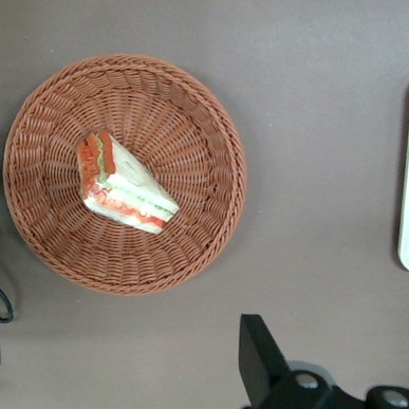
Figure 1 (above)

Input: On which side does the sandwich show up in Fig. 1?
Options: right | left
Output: left
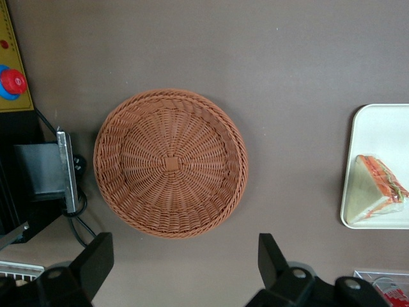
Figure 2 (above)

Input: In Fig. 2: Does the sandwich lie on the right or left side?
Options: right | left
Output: right
